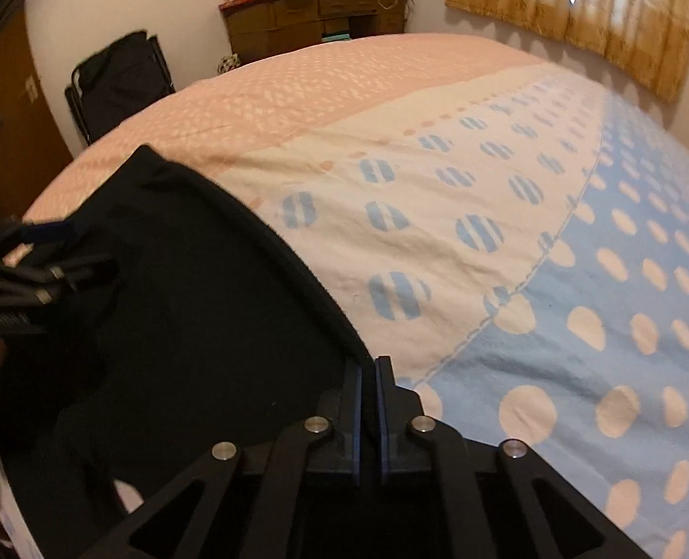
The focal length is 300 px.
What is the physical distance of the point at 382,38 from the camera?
1.860 feet

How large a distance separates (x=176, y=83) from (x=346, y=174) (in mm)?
1922

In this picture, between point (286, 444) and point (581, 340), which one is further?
point (581, 340)

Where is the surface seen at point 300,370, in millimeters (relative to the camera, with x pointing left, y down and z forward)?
(19, 39, 122)

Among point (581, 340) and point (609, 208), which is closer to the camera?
point (581, 340)

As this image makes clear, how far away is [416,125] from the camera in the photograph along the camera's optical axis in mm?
244

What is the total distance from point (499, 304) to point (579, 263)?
0.251 ft

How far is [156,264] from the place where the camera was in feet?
0.517

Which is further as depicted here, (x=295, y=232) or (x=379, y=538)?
(x=295, y=232)

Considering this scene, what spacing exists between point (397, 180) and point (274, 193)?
0.084 m

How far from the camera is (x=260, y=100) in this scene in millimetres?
297

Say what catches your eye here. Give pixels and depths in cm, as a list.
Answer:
- bed (458, 226): 16.7 cm

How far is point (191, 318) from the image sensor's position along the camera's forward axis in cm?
13.8

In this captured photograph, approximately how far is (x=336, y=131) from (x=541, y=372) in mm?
238

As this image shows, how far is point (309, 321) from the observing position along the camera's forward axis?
0.134 meters

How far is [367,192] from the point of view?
18.8cm

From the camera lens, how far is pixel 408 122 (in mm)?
248

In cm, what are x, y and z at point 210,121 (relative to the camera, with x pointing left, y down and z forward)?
(15.2, -17.5, 27.4)
